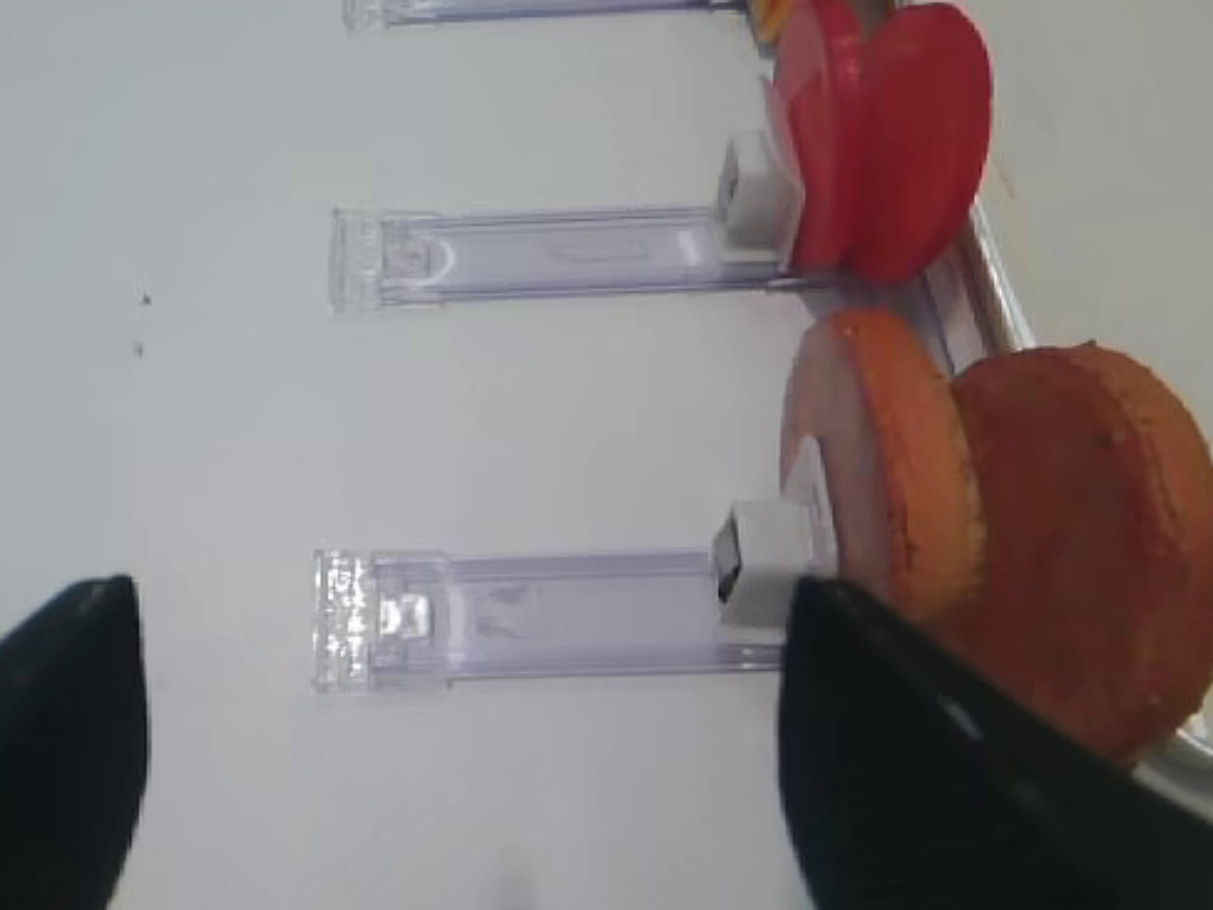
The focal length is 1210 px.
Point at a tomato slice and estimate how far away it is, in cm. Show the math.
Position in the image: (928, 63)
Opposite edges: (911, 277), (934, 2)
Apparent span = √((934 − 911)² + (277 − 2)²) = 276 px
Actual span ≈ 7.7 cm
Distance = focal length × actual span ÷ apparent span = 1210 × 7.7 ÷ 276 = 33.8 cm
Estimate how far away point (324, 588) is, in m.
0.340
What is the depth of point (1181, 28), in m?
0.448
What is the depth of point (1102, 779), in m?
0.081
